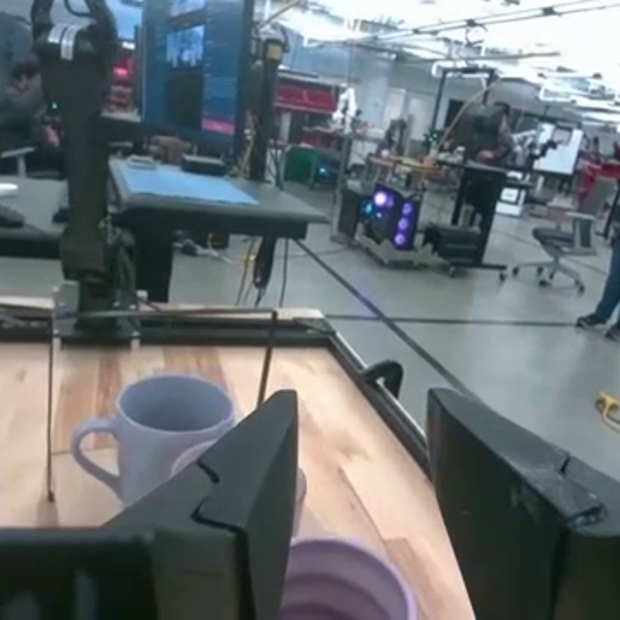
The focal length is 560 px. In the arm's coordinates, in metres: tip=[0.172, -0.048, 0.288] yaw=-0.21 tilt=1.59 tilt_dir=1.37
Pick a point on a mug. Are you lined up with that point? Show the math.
Mug: at (174, 410)
Spot straight below the gripper: below the image
Gap right in the image ≈ -0.082 m
Gap up in the image ≈ 0.310 m
Image right, in the arm's axes = (cos(yaw), sin(yaw)) = (cos(-0.21), sin(-0.21)) = (0.978, -0.208)
Image up, in the arm's axes = (-sin(yaw), cos(yaw)) = (0.208, 0.978)
Move = gap right × image right + gap up × image up = -0.082 × (0.978, -0.208) + 0.310 × (0.208, 0.978) = (-0.016, 0.320) m
Target = tip + move = (0.172, -0.048) + (-0.016, 0.320) = (0.156, 0.272) m
Distance to move = √((-0.016)² + 0.320²) = 0.320 m
Lined up (within 0.02 m)? 0.320 ≥ 0.02, so no
